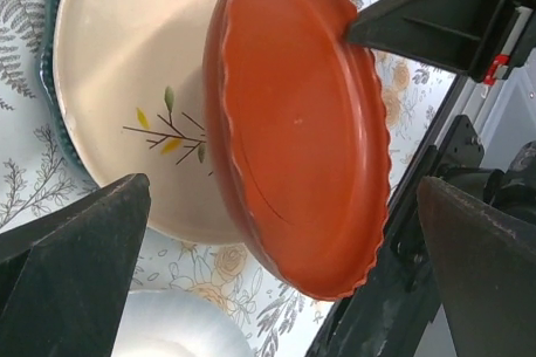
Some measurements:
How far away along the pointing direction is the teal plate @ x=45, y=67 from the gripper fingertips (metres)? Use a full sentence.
The forward offset of the teal plate @ x=45, y=67 from the gripper's fingertips along the tool axis is 0.093 m.
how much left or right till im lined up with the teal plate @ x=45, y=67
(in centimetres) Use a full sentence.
Measured left/right from the fingertips, the teal plate @ x=45, y=67 sits 12.4 cm left.
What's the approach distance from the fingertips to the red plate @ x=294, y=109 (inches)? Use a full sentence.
Moving straight along its axis, the tool tip reaches the level of the red plate @ x=294, y=109 after 3.1 in.
